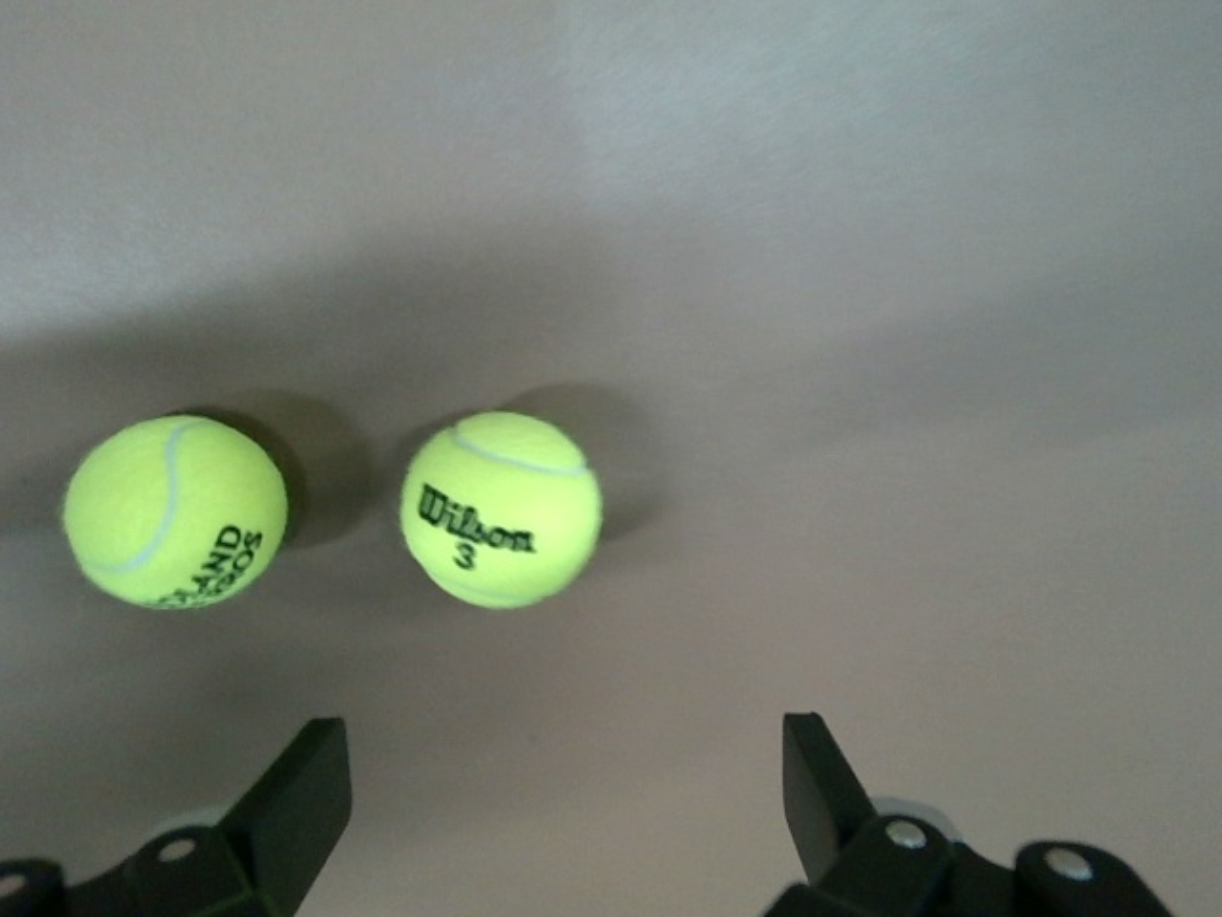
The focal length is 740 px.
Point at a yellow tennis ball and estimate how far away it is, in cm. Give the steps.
Position in the image: (176, 507)
Opposite edges: (133, 427), (219, 598)
Size in pixels = sqrt((219 - 133)**2 + (598 - 427)**2) = 191 px
Physical size ~ 6.3 cm
Distance = focal length * physical size / size in pixels = 740 * 6.3 / 191 = 24.4 cm
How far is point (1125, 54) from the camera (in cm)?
24.6
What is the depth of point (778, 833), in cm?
36.2
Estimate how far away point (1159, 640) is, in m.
0.330
